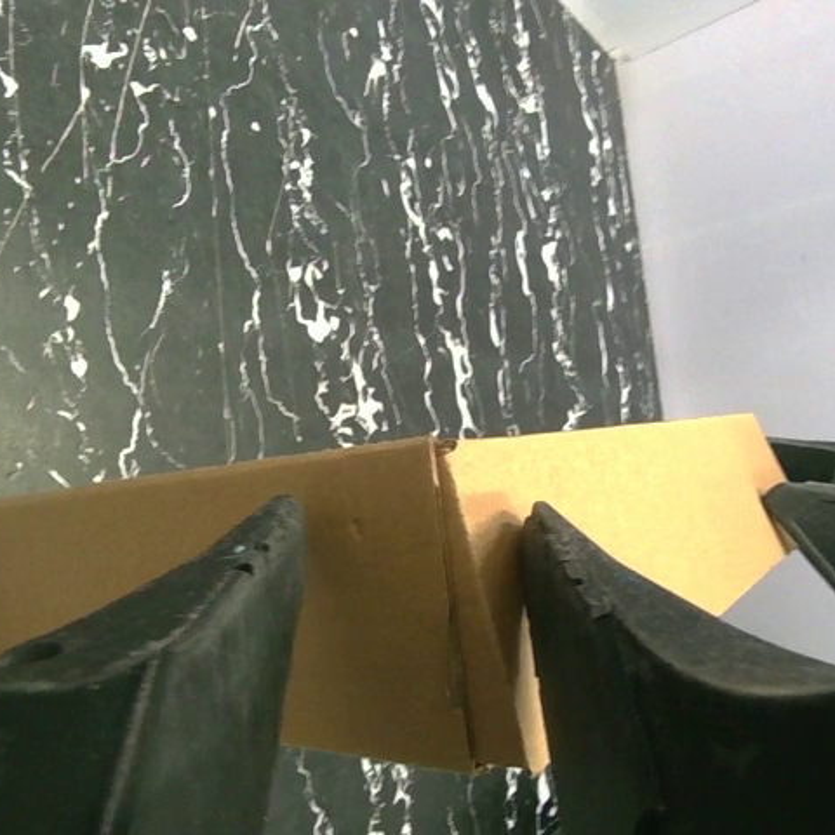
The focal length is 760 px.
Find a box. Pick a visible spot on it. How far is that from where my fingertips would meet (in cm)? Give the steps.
Where the fingertips would meet: pixel (407, 514), depth ≈ 14.9 cm
Box: pixel (414, 691), depth ≈ 13.3 cm
Forward = object depth − fingertip depth = 13.3 − 14.9 = -1.6 cm
Right of the fingertips ≈ 0.2 cm
Down from the fingertips ≈ 3.0 cm
Straight-line distance = √(forward² + right² + down²) = √((-1.6)² + 0.2² + 3.0²) = 3.4 cm
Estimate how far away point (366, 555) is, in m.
0.141
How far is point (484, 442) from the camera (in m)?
0.145
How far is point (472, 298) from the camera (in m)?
0.516
